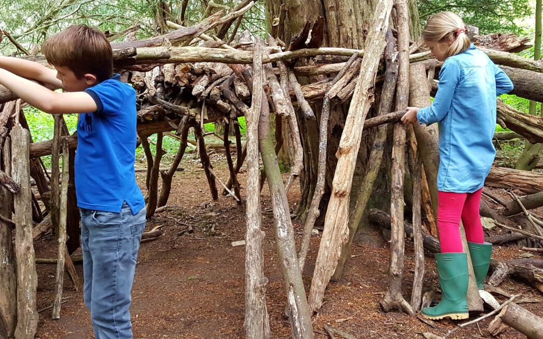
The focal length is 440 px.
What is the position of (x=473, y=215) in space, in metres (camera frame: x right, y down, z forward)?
(1.39, 0.31, 3.05)

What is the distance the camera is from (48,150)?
3384 millimetres

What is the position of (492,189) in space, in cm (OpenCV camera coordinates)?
(306, 28, 615)

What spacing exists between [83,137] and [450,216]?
2209mm

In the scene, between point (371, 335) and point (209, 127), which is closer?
point (371, 335)

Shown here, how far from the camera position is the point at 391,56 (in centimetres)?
362

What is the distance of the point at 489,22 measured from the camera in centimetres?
697

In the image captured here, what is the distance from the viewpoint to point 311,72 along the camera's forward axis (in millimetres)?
3787

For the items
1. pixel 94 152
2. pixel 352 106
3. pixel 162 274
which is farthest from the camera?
pixel 162 274

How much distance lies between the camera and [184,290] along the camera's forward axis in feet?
11.7

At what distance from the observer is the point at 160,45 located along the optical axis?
3.41 metres

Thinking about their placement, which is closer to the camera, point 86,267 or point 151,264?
point 86,267

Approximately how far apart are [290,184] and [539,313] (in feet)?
6.24

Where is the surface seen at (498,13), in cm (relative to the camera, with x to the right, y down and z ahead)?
(366, -252, 720)

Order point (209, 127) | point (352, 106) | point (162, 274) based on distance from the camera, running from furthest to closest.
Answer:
point (209, 127) > point (162, 274) > point (352, 106)

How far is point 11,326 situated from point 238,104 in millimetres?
2096

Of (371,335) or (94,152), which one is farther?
(371,335)

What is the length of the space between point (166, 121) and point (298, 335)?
6.95 feet

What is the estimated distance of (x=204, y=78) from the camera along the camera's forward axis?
3624 millimetres

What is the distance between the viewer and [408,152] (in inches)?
165

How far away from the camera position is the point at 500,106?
3.82m

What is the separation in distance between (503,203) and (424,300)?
1992 mm

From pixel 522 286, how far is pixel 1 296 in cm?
359
